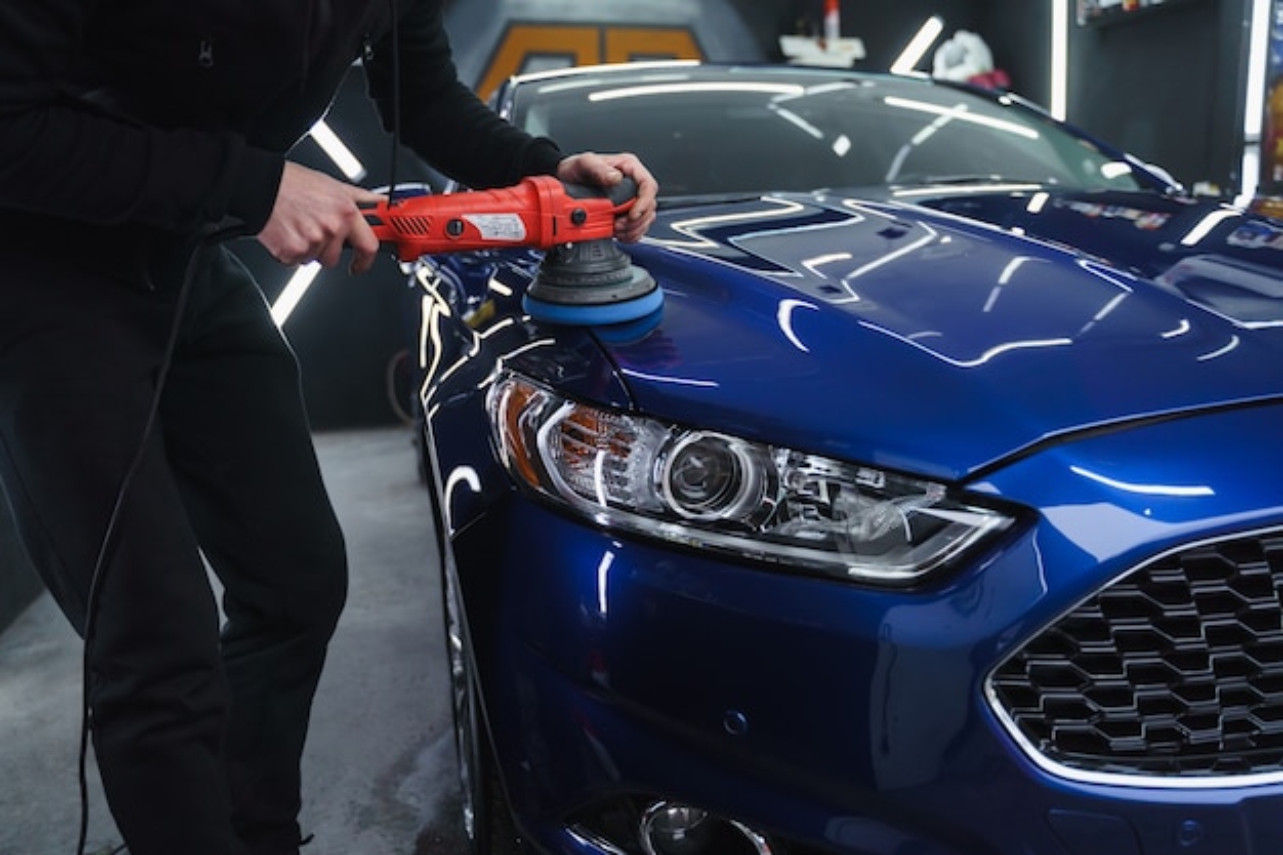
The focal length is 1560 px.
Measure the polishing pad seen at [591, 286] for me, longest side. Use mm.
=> Roughly 162 mm.
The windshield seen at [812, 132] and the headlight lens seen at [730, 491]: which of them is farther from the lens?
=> The windshield is farther.
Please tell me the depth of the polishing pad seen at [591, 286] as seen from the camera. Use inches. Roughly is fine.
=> The polishing pad seen at [591, 286] sits about 76 in away.
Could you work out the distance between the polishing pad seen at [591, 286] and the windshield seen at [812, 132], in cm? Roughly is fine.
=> Roughly 118 cm in a straight line.
